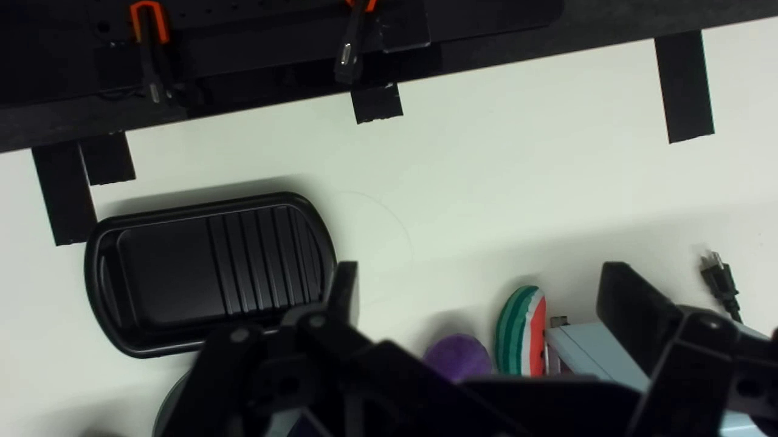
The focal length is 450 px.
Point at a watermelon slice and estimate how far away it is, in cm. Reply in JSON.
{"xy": [519, 330], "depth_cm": 46.1}
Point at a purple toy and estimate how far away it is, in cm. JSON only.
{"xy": [459, 357], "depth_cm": 45.2}
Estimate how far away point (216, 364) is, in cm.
9.8
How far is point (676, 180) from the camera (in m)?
0.486
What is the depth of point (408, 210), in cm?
48.6
